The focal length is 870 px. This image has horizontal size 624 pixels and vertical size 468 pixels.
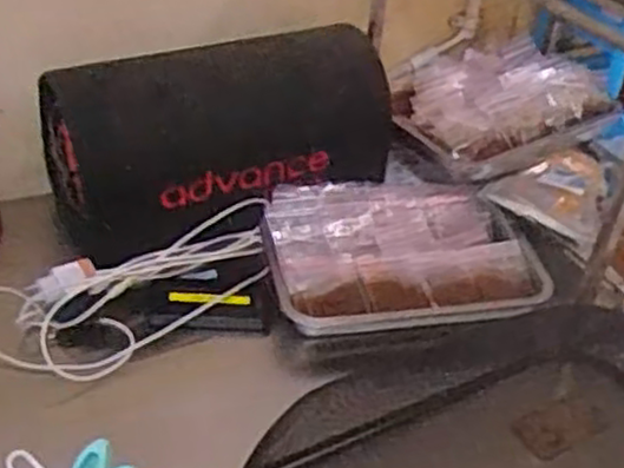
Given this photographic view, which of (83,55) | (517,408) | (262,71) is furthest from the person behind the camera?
(262,71)

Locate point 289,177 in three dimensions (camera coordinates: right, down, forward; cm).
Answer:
(-2.8, -7.0, 107.9)

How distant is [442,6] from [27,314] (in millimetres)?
750

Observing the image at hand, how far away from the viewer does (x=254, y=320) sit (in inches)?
38.70

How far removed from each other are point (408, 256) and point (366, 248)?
5.9cm

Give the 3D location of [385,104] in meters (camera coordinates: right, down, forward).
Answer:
(0.099, -0.175, 1.179)

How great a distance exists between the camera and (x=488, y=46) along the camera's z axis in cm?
142.2

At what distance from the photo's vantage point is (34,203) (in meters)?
1.19

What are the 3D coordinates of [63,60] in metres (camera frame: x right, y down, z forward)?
(-0.304, -0.212, 1.058)

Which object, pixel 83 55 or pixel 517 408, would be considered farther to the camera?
pixel 83 55

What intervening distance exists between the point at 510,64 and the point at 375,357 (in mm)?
526

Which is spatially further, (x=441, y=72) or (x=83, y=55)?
(x=441, y=72)

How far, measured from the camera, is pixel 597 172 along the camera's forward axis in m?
1.20

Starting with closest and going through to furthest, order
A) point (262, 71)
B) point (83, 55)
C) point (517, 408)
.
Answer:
point (517, 408), point (83, 55), point (262, 71)

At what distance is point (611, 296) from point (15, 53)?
0.77 metres

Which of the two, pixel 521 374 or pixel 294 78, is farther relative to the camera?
pixel 294 78

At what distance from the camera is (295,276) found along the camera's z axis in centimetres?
101.2

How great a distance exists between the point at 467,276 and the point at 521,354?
0.406 feet

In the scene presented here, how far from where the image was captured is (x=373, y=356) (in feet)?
3.20

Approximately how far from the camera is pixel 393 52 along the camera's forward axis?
143.1cm

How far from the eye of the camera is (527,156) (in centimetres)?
114.2

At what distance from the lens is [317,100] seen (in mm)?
1190

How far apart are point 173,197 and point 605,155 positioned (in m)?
0.62
